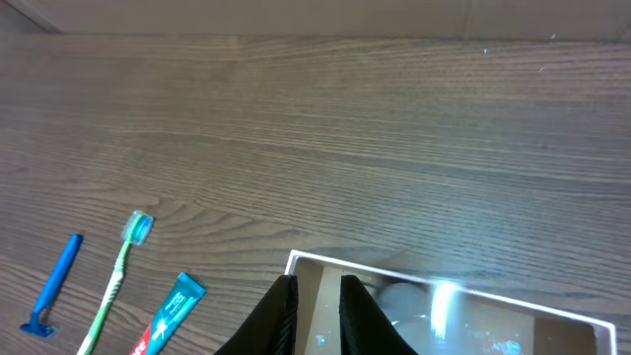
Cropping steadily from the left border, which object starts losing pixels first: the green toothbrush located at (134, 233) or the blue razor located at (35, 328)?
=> the blue razor
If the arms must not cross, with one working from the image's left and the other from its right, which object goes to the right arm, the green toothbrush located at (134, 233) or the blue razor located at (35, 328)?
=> the green toothbrush
